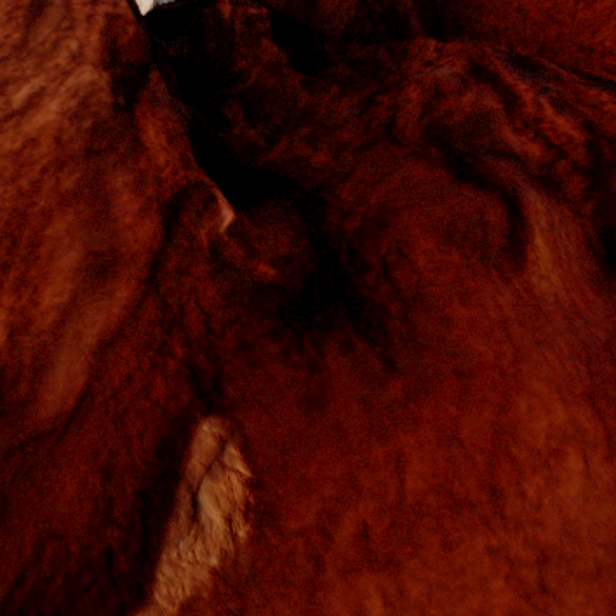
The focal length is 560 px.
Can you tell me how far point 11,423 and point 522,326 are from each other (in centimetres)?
244

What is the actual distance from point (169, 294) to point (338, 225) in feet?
2.92

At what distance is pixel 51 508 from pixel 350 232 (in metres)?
1.83

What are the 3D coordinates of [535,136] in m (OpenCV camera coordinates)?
(1.41, -1.10, 3.74)

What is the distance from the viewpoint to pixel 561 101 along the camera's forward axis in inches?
156

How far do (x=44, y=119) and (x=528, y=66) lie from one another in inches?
136

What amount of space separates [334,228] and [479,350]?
0.89 meters

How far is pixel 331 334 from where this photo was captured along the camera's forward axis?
7.81 ft

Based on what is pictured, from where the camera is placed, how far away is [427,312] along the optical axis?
2395 mm

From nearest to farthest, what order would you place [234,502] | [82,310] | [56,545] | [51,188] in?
1. [234,502]
2. [56,545]
3. [82,310]
4. [51,188]

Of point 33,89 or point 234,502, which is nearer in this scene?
point 234,502

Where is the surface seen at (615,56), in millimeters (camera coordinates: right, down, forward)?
(2337, -1962, 4625)

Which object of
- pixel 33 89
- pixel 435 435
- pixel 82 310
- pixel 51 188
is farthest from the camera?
pixel 33 89

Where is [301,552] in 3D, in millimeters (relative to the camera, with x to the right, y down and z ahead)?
(-31, 790, 1856)

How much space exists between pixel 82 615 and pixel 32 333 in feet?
4.24

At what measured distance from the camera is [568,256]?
10.1 feet

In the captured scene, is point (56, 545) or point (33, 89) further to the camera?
point (33, 89)

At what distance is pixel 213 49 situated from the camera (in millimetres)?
5372

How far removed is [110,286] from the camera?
8.79ft

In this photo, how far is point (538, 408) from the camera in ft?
7.31

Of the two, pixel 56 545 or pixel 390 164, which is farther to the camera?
pixel 390 164

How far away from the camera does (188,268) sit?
9.00 ft

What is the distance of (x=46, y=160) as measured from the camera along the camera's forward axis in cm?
289
